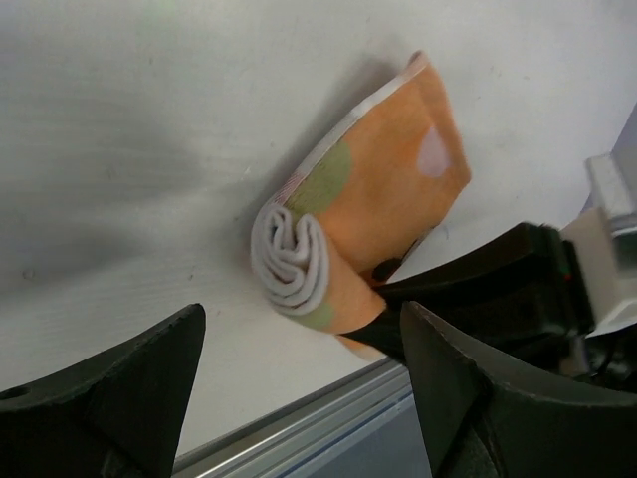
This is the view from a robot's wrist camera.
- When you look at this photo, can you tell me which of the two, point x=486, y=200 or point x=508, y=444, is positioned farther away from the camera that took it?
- point x=486, y=200
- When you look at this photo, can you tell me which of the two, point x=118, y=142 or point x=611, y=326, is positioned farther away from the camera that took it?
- point x=611, y=326
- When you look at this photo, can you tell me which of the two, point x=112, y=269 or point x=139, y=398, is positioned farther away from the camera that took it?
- point x=112, y=269
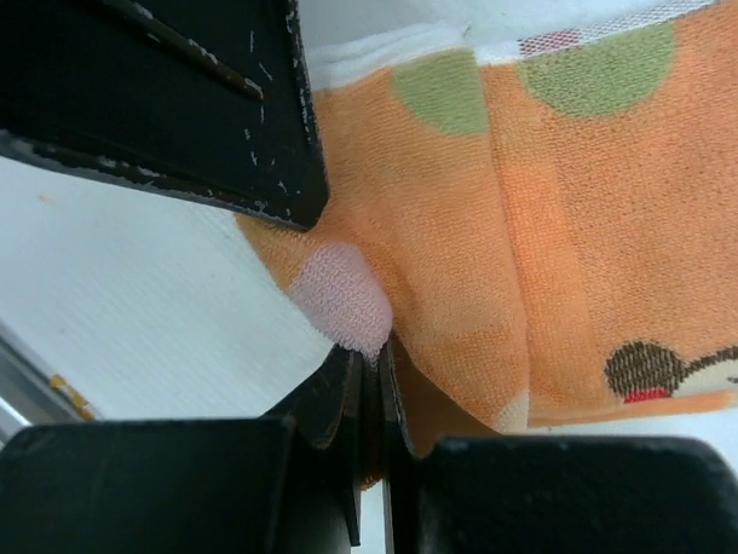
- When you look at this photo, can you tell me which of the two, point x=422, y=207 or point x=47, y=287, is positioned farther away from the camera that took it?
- point x=47, y=287
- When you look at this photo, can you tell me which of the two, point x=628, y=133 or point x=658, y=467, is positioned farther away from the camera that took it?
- point x=628, y=133
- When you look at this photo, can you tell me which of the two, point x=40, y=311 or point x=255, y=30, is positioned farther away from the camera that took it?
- point x=40, y=311
